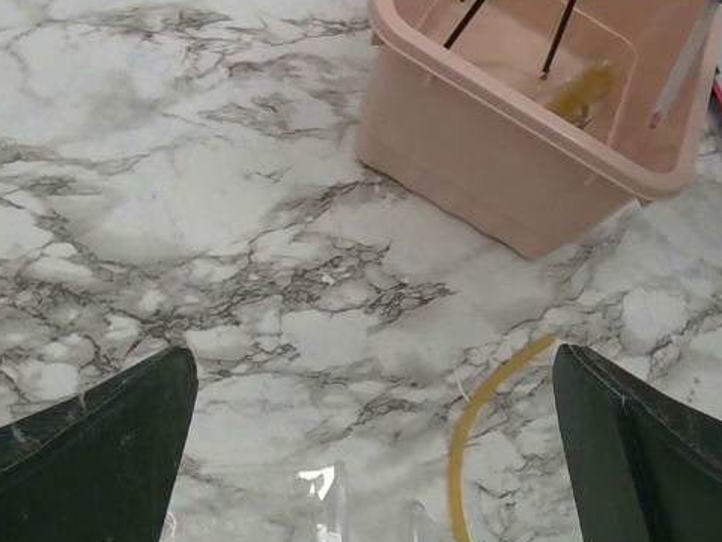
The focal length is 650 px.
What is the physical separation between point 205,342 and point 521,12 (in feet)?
1.39

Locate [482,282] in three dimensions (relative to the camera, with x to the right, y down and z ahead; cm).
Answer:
(9.0, 0.8, 47.4)

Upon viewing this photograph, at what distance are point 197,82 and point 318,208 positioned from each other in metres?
0.13

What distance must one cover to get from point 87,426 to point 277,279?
33.4cm

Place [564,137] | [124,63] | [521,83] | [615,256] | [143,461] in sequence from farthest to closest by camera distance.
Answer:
[521,83], [615,256], [124,63], [564,137], [143,461]

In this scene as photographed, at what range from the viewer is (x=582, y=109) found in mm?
566

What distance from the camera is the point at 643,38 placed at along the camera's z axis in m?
0.57

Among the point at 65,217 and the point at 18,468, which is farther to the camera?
the point at 65,217

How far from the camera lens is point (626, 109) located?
53.4 centimetres

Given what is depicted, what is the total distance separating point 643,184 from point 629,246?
184 millimetres

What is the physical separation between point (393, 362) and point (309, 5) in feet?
1.03

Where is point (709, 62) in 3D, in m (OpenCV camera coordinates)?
(0.238, -0.142, 0.427)

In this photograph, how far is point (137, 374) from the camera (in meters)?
0.12

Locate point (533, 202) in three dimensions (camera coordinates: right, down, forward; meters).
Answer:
(0.115, -0.045, 0.427)

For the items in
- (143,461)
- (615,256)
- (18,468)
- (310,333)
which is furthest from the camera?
(615,256)

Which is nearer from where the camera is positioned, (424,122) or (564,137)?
(564,137)

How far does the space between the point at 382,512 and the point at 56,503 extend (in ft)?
1.04

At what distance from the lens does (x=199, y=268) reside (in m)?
0.42

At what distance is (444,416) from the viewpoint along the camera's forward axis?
1.376 feet

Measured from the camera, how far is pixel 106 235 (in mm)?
416

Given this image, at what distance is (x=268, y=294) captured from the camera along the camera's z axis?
426 millimetres

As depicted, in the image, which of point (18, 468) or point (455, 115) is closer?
point (18, 468)

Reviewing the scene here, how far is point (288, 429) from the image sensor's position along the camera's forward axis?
391 millimetres
